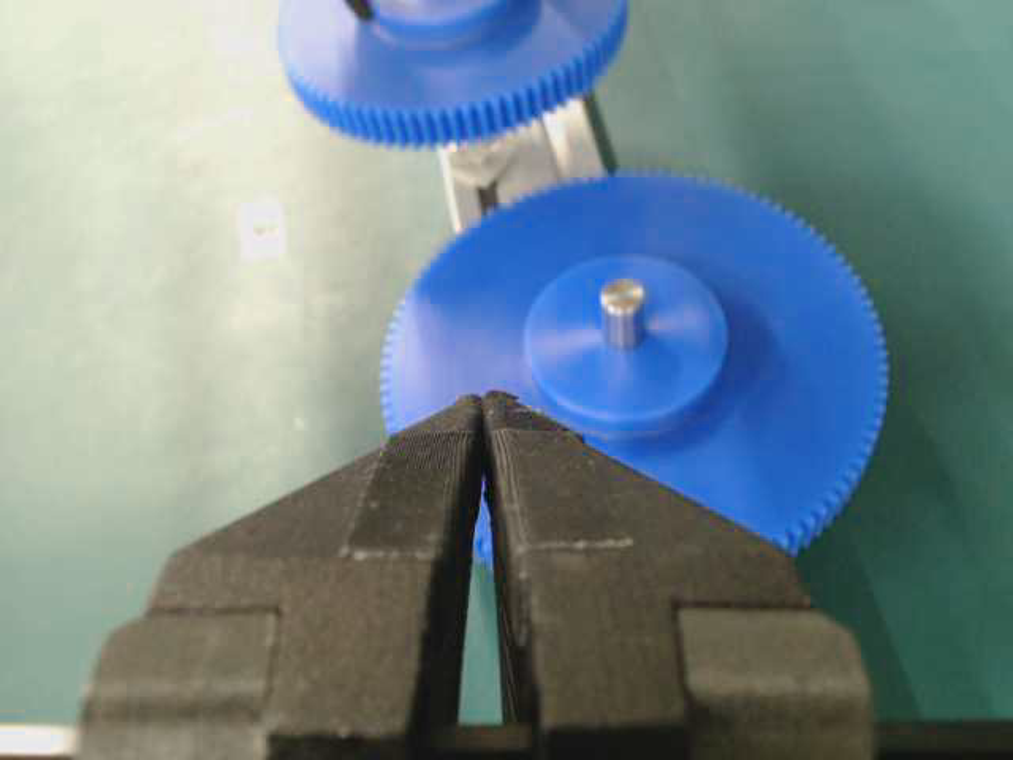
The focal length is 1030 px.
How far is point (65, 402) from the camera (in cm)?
39.1
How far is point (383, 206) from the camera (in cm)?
42.5
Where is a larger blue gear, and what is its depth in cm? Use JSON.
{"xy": [747, 404], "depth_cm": 29.3}
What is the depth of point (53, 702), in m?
0.327
